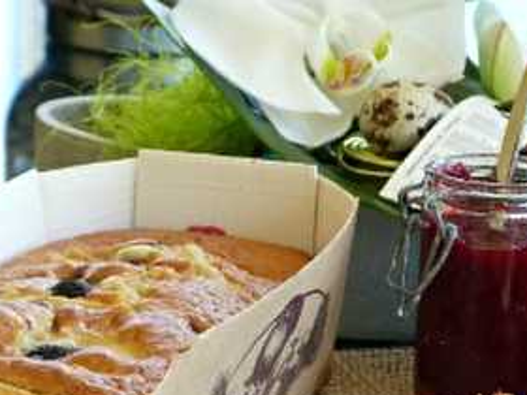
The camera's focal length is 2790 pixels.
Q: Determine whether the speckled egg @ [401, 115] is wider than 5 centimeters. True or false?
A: False.
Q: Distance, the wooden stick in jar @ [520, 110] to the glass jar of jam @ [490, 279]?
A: About 6 centimeters.
